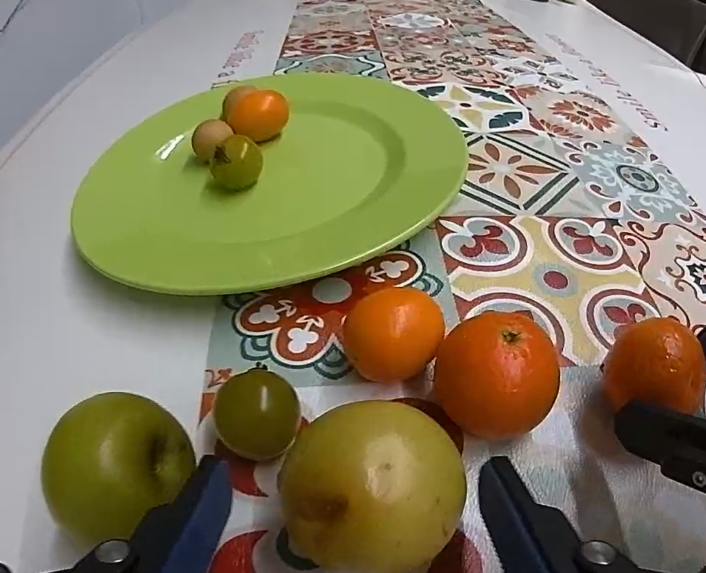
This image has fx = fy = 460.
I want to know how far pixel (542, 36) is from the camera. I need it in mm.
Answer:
485 millimeters
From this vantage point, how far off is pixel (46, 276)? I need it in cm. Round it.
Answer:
21 centimeters
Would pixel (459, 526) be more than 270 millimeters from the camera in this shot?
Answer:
No
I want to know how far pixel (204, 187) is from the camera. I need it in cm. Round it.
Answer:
24 centimeters
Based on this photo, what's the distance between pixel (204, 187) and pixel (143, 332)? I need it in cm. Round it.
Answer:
10 centimeters
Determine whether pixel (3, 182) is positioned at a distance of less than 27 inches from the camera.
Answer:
Yes
